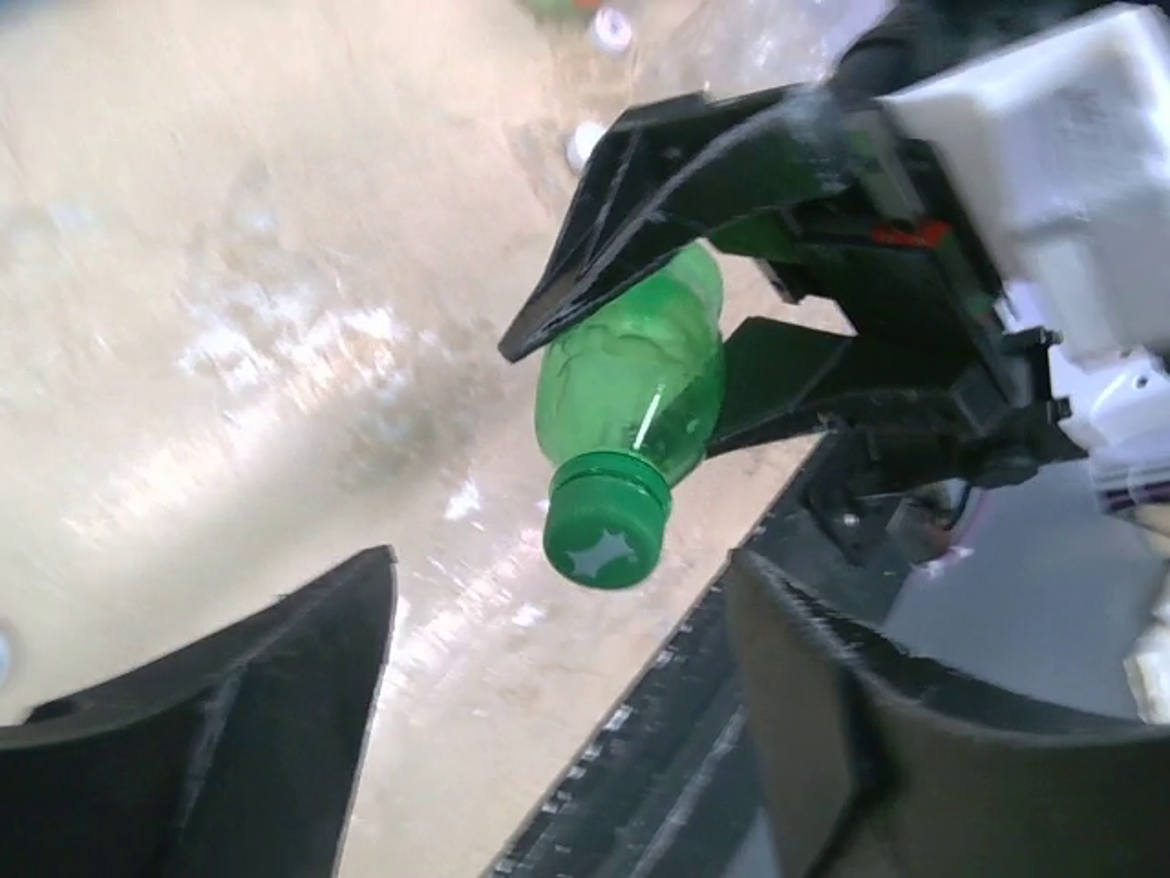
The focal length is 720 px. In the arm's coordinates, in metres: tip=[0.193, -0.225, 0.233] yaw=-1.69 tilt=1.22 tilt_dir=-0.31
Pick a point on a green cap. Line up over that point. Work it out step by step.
Green cap: at (604, 533)
Where the gripper would land: (353, 633)
Gap right in the picture ~ 0.018 m
Gap up in the picture ~ 0.010 m
Picture right, in the arm's axes = (cos(yaw), sin(yaw)) = (cos(-1.69), sin(-1.69)) = (-0.119, -0.993)
Picture up, in the arm's axes = (-sin(yaw), cos(yaw)) = (0.993, -0.119)
Move = gap right * picture right + gap up * picture up = 0.018 * (-0.119, -0.993) + 0.010 * (0.993, -0.119) = (0.008, -0.019) m
Goal = tip + move = (0.193, -0.225) + (0.008, -0.019) = (0.201, -0.244) m
Distance to move = sqrt(0.008**2 + (-0.019)**2) = 0.021 m
Lined up already (within 0.02 m)? 0.021 >= 0.02, so no
